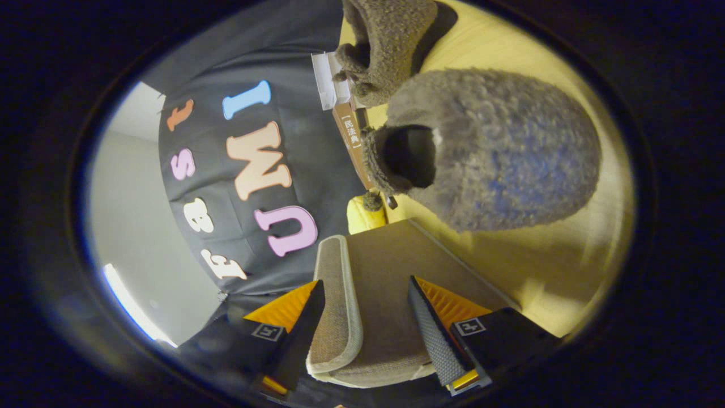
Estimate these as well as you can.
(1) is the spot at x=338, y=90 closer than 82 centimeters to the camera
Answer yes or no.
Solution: yes
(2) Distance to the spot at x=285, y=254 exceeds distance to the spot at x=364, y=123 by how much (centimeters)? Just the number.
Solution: 52.4
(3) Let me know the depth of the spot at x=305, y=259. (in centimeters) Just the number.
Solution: 100.6
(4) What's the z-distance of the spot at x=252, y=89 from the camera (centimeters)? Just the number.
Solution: 60.9
